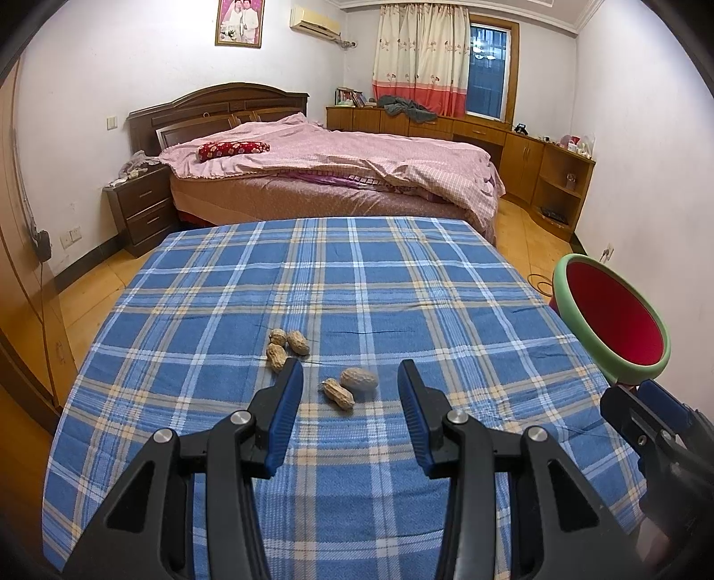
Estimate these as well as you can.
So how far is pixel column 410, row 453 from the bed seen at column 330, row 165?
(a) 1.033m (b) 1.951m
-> a
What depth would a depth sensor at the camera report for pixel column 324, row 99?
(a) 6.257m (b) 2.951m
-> b
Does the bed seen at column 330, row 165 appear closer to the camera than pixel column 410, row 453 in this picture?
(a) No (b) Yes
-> a
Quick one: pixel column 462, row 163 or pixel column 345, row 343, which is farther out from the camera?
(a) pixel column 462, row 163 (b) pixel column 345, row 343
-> a
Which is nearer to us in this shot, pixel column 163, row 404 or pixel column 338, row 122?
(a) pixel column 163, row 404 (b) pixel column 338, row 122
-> a
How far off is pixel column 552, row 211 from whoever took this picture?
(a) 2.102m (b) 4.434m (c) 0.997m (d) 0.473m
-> a
